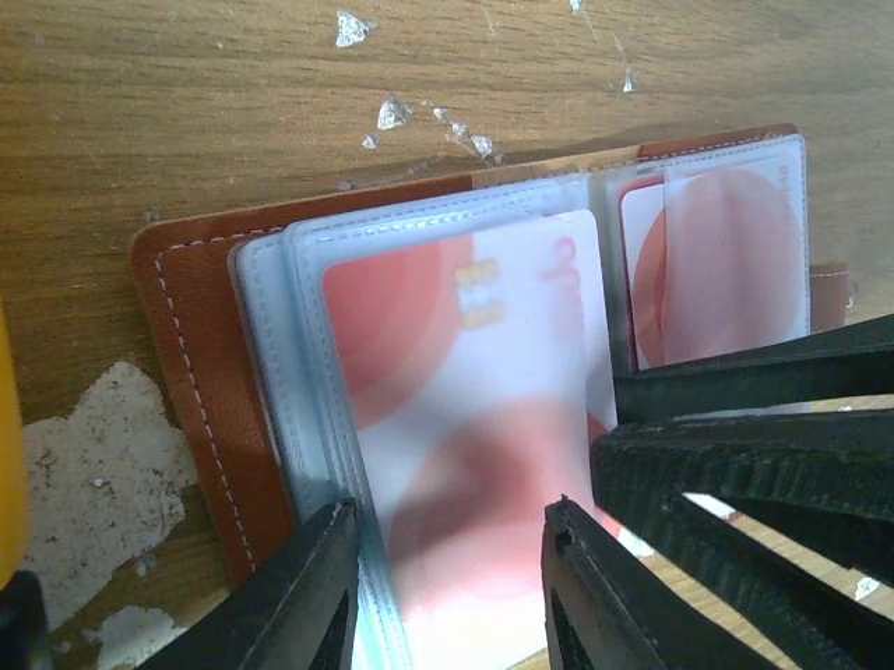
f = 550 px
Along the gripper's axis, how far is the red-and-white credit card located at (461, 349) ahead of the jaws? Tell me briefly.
Approximately 1.5 cm.

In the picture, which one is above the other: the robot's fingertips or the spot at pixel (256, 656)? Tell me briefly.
In the picture, the robot's fingertips are above the spot at pixel (256, 656).

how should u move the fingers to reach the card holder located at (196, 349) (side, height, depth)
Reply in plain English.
3.9 cm to the left, 3.5 cm up and 0.4 cm forward from the fingertips.

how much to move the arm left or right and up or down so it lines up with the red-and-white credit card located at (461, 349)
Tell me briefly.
Shift it 0.2 cm to the right and 2.9 cm up.

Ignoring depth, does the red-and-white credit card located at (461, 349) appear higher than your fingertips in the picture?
Yes.

